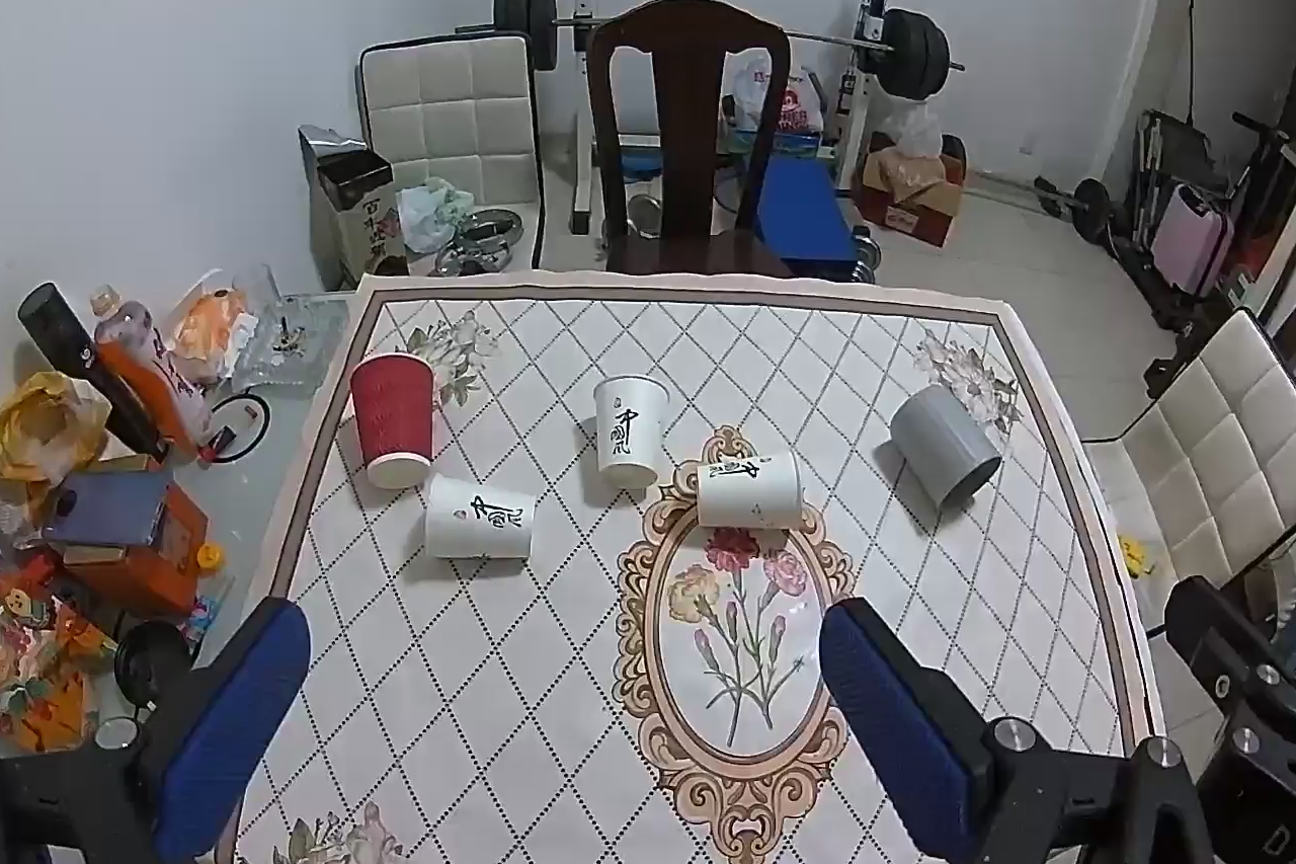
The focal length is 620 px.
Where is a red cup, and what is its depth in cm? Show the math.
Position in the image: (390, 384)
Edges: (391, 352), (391, 489)
Size in the image = 489 - 352 = 137 px
Real size ≈ 12.8 cm
Depth = focal length * real size / size in the image = 620 * 12.8 / 137 = 57.9 cm
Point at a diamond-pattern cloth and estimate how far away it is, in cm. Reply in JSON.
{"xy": [457, 704], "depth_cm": 44.5}
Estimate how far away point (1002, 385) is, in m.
0.61
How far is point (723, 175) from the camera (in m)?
1.75
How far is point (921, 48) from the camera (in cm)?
145.4
